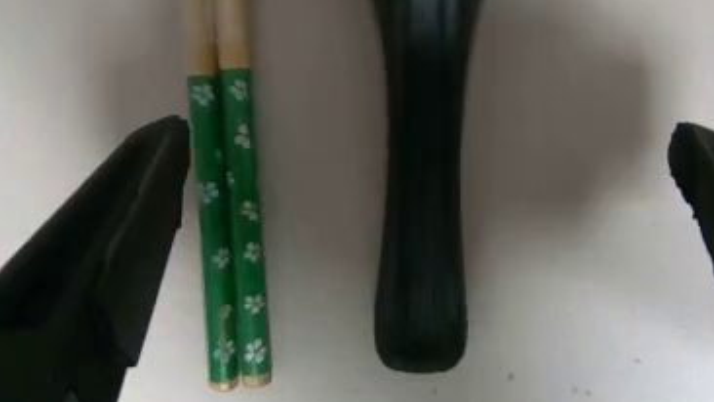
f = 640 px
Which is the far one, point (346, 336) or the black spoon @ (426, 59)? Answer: point (346, 336)
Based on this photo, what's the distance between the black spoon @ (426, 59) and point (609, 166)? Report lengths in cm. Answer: 6.1 centimetres
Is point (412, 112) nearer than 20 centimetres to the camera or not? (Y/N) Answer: Y
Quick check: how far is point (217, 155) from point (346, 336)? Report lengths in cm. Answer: 6.2 centimetres
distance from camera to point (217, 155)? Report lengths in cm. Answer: 15.9 centimetres
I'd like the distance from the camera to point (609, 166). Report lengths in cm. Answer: 16.8 centimetres
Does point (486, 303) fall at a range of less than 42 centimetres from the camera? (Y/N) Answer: Y
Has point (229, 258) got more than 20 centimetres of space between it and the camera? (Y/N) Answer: N
